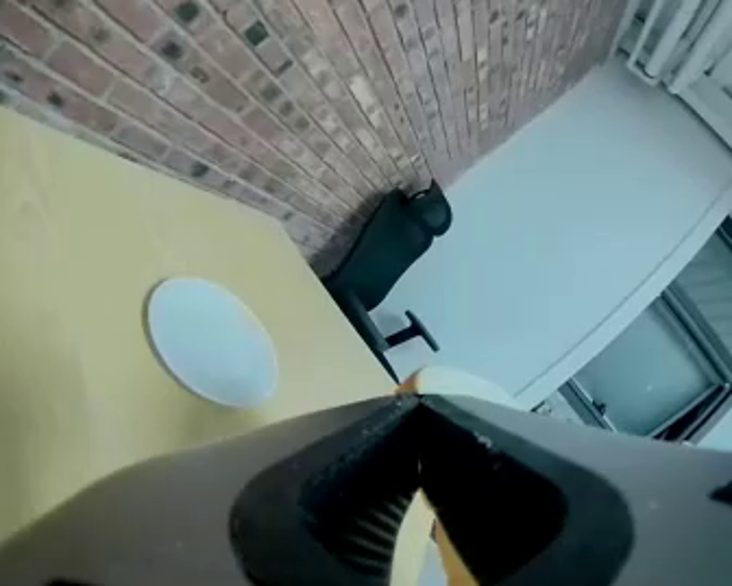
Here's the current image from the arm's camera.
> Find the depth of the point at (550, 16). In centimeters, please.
Estimated at 80.6 centimetres.
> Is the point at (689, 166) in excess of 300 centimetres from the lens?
no
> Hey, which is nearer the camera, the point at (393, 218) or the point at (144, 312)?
Looks like the point at (144, 312).
